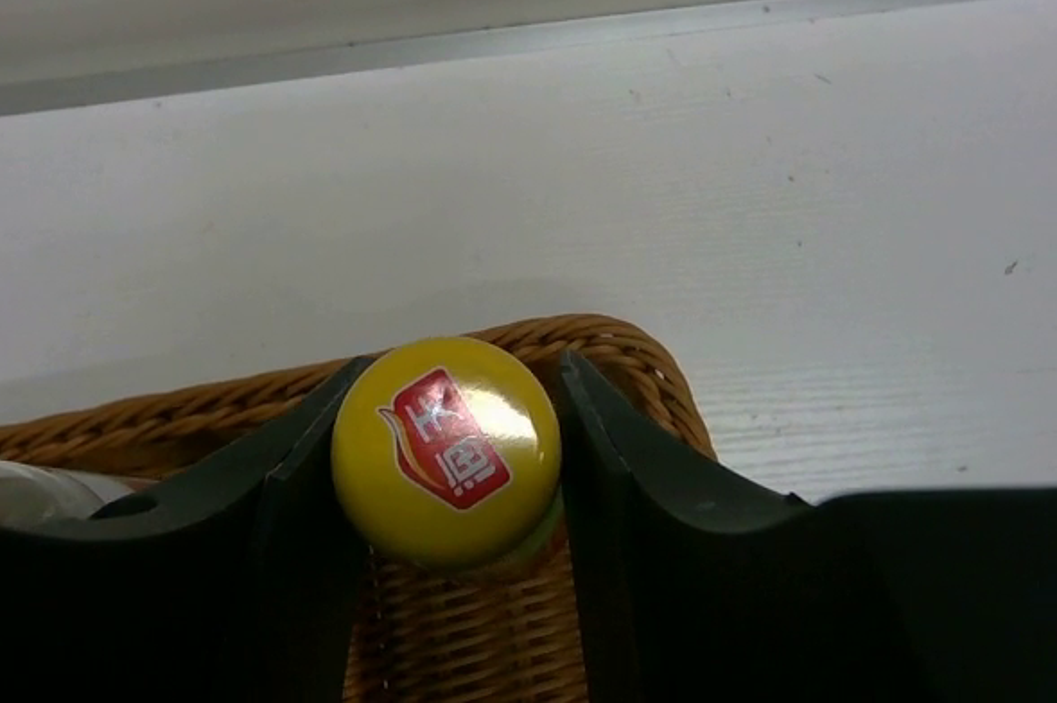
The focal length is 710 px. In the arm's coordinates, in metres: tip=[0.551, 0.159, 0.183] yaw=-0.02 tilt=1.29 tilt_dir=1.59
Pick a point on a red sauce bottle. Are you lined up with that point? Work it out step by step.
Red sauce bottle: at (447, 449)
Where the gripper would land if lowered vertically: (527, 476)
Offset right in the image ≈ 0.004 m
Offset up in the image ≈ -0.024 m (as if seen from straight overhead; perspective puts the point's pixel above the landing spot)
Image right, in the arm's axes = (cos(yaw), sin(yaw)) = (cos(-0.02), sin(-0.02)) = (1.000, -0.020)
Image up, in the arm's axes = (-sin(yaw), cos(yaw)) = (0.020, 1.000)
Move = offset right · image right + offset up · image up = 0.004 · (1.000, -0.020) + (-0.024) · (0.020, 1.000) = (0.004, -0.024) m
Target = tip + move = (0.551, 0.159) + (0.004, -0.024) = (0.555, 0.135) m
Distance to move = √(0.004² + (-0.024)²) = 0.024 m
Lined up (within 0.02 m)? 0.024 ≥ 0.02, so no
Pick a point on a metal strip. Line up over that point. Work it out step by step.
Metal strip: at (632, 31)
Where the gripper would land if lowered vertically: (527, 476)
Offset right in the image ≈ 0.062 m
Offset up in the image ≈ 0.218 m
Image right, in the arm's axes = (cos(yaw), sin(yaw)) = (cos(-0.02), sin(-0.02)) = (1.000, -0.020)
Image up, in the arm's axes = (-sin(yaw), cos(yaw)) = (0.020, 1.000)
Move = offset right · image right + offset up · image up = 0.062 · (1.000, -0.020) + 0.218 · (0.020, 1.000) = (0.066, 0.217) m
Target = tip + move = (0.551, 0.159) + (0.066, 0.217) = (0.617, 0.376) m
Distance to move = √(0.066² + 0.217²) = 0.227 m
Lined up to begin with (within 0.02 m)? 0.227 ≥ 0.02, so no
